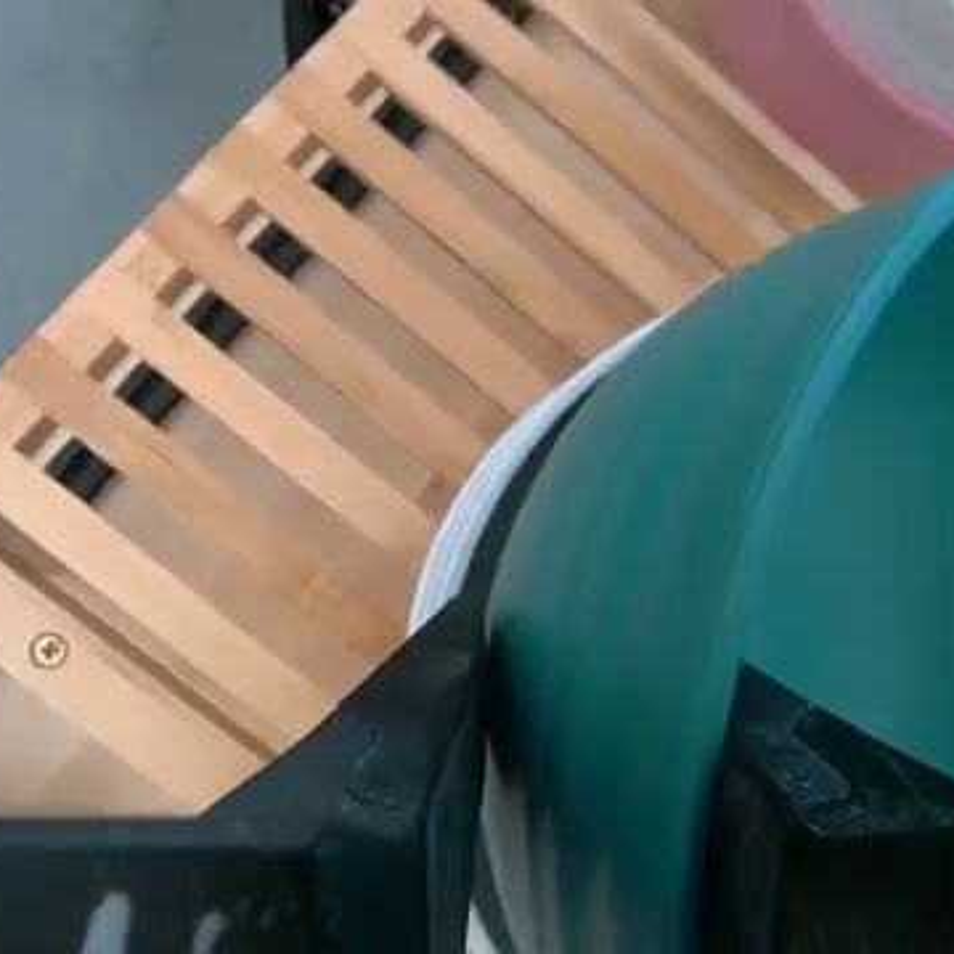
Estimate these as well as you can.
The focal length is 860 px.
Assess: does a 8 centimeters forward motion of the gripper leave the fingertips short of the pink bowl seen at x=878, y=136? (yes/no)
Yes.
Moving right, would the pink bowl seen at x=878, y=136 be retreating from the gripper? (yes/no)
Yes.
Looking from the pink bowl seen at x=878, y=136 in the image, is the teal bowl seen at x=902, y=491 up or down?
Down.
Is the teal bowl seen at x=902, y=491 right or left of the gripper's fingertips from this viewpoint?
Right.
